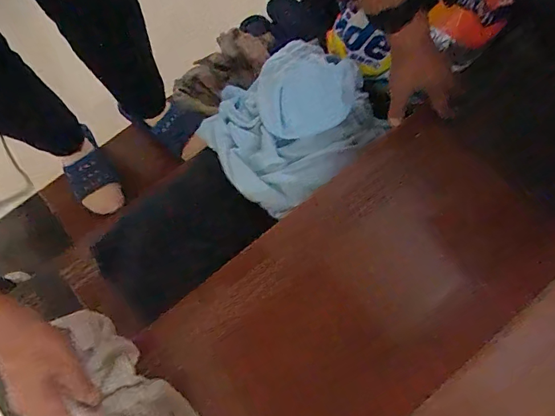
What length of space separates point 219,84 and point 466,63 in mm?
534

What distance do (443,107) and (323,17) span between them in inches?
22.04

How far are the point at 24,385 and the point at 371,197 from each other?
55.8cm

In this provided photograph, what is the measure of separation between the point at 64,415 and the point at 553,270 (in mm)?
588

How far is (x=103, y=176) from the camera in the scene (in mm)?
926

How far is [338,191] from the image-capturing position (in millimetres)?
764

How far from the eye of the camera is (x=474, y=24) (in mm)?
561

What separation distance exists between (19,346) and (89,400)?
0.086 meters

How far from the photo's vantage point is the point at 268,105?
708 mm

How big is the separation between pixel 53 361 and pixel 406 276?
0.515m

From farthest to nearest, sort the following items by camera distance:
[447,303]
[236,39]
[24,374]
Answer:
[236,39], [447,303], [24,374]

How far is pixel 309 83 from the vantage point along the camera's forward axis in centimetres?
67.5

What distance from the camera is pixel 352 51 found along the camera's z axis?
723mm

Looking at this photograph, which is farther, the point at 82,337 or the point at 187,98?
the point at 187,98

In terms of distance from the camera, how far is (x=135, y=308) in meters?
0.878

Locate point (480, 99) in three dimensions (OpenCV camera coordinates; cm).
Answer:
(28.8, -15.4, 60.1)

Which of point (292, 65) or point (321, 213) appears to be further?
point (321, 213)

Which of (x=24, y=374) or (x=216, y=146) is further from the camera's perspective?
(x=216, y=146)

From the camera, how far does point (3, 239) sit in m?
0.828

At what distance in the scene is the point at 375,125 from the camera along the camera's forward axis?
28.26 inches

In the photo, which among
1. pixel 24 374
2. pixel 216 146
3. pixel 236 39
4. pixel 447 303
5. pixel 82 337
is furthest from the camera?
pixel 236 39

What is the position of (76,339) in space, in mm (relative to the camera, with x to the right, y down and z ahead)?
(-215, 141, 453)

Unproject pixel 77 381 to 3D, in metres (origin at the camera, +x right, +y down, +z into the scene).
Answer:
(-0.200, 0.174, 0.424)
